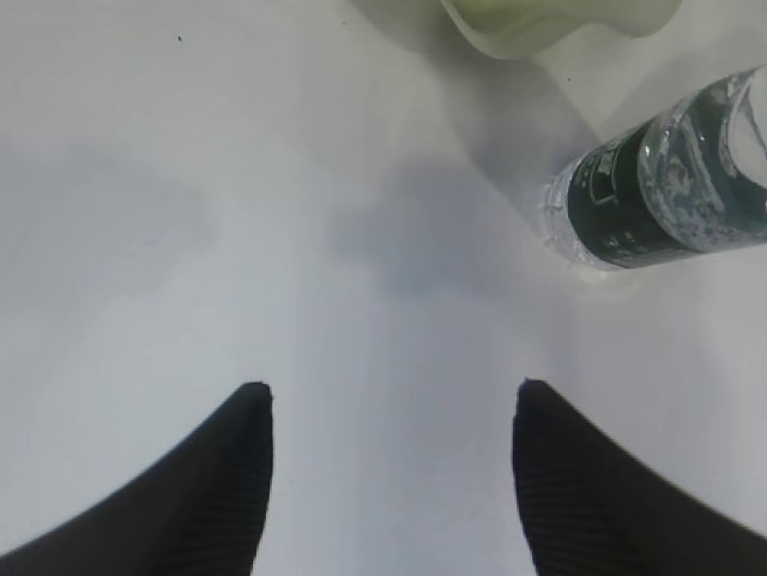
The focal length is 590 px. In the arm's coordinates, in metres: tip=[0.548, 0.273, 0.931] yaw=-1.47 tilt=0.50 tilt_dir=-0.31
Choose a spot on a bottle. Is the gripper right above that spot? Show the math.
Bottle: pixel (672, 191)
Going straight down, the gripper lands at: (322, 368)
Error right in the image ≈ 0.105 m
Error up in the image ≈ 0.064 m
Image right, in the arm's axes = (cos(yaw), sin(yaw)) = (cos(-1.47), sin(-1.47)) = (0.101, -0.995)
Image up, in the arm's axes = (-sin(yaw), cos(yaw)) = (0.995, 0.101)
Move = error right × image right + error up × image up = 0.105 × (0.101, -0.995) + 0.064 × (0.995, 0.101) = (0.074, -0.098) m
New position = tip + move = (0.548, 0.273) + (0.074, -0.098) = (0.622, 0.175) m
Length of the move = √(0.074² + (-0.098)²) = 0.123 m
Lined up (within 0.02 m)? 0.123 ≥ 0.02, so no
